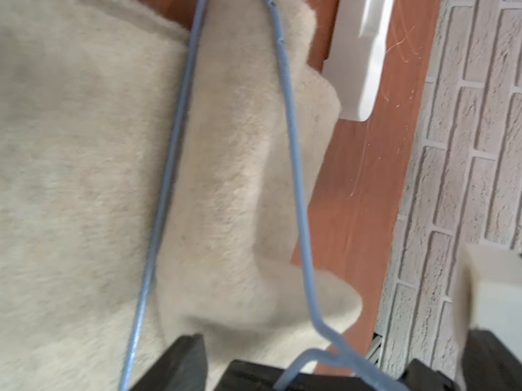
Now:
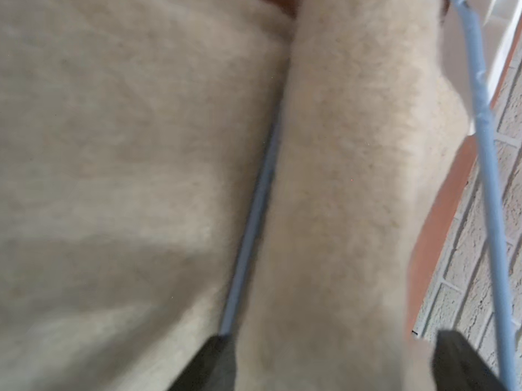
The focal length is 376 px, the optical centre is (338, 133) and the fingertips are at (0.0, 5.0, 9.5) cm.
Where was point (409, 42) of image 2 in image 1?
[235, 28]
